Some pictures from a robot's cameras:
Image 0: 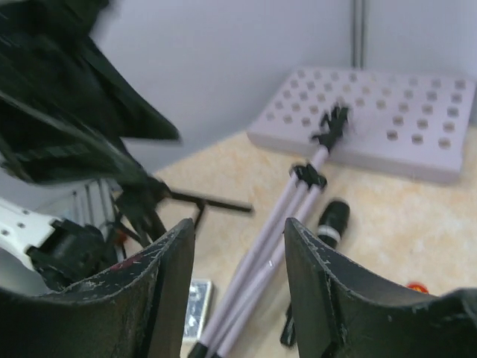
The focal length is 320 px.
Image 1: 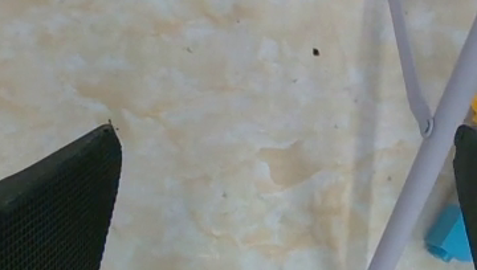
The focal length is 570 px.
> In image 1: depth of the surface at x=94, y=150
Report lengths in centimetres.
13.3
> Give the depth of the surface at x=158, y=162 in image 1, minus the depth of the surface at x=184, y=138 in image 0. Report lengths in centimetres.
-43.2
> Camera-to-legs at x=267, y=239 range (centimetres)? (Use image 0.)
46.2
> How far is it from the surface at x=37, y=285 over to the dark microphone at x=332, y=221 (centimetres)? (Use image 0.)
52.8
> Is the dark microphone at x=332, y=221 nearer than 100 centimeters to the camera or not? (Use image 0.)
Yes.
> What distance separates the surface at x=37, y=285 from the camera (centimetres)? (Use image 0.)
58.0
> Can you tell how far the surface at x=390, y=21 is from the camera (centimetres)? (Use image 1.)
40.6
